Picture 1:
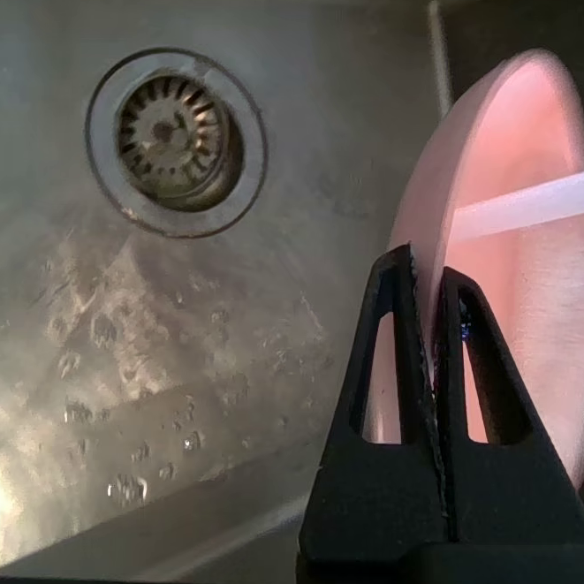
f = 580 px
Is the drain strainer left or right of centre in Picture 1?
left
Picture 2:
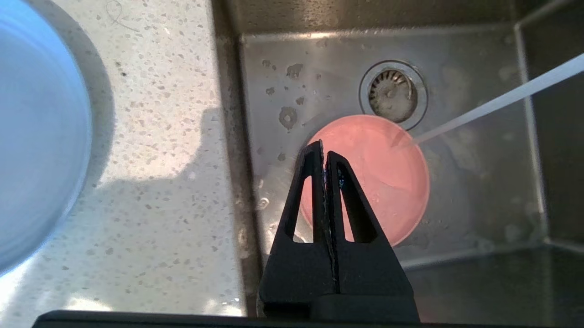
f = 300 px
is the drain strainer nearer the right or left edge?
right
